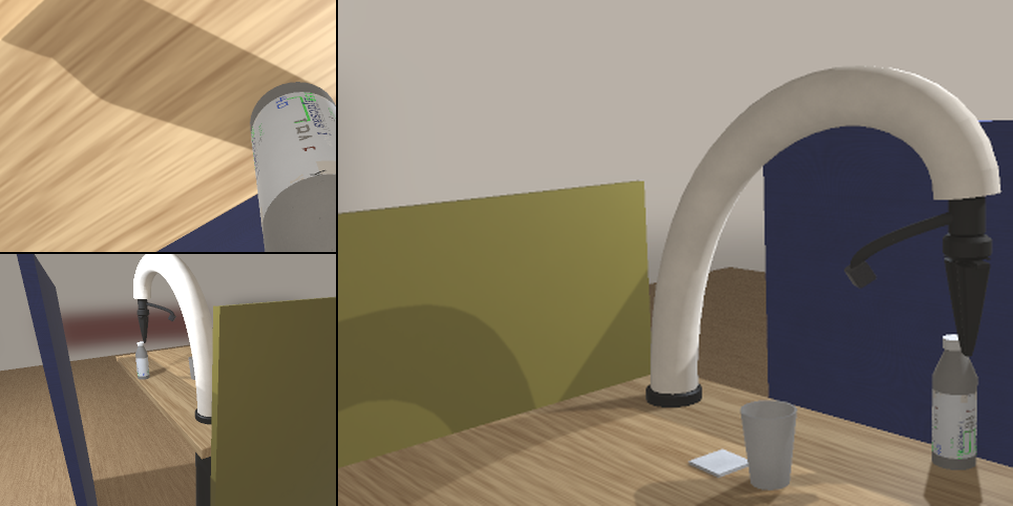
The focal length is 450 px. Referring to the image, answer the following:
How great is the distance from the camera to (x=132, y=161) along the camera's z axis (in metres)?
0.298

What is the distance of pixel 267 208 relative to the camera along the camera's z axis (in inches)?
7.30

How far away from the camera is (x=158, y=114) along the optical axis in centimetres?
27.9

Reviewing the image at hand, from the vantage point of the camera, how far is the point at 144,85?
271 millimetres

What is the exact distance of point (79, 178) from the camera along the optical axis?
30.8cm

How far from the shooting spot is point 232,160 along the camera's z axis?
28.9 centimetres

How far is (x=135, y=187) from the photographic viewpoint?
307 millimetres

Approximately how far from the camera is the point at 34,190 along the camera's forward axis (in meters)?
0.317
